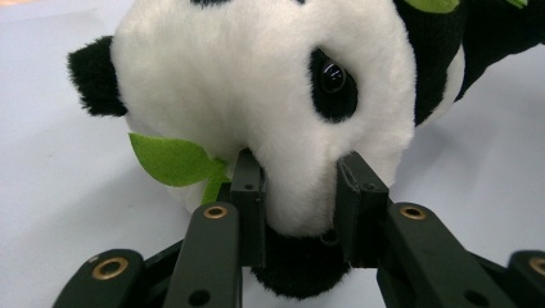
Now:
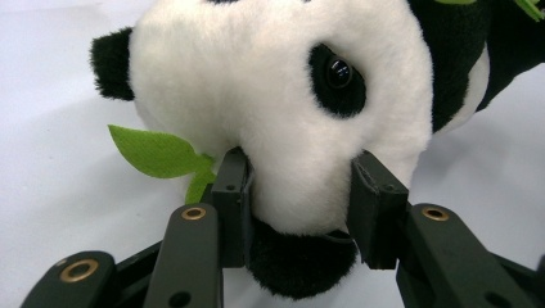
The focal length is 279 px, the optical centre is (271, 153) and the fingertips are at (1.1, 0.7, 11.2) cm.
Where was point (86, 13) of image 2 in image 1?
[83, 20]
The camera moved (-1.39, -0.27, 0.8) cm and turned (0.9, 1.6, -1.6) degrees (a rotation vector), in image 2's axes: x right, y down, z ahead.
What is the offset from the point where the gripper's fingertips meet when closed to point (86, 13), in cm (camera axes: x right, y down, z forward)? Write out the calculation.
Same point in image 1: (83, 20)
Lens distortion: small
Corrected for the turn = (83, 20) rotated by (-0.9, -1.6, 1.6) degrees = (77, 17)
Disparity in x = 77 - 86 = -9 px, too small to triangulate
Depth ≈ 24.2 cm
Right of the camera ≈ -16.2 cm
Down from the camera ≈ -12.3 cm
Offset = (right, down, depth) - fingertips = (-16.2, -12.3, 24.2) - (1.1, 0.7, 11.2) = (-17.3, -13.0, 13.0) cm
Is that point where the fingertips would close? no
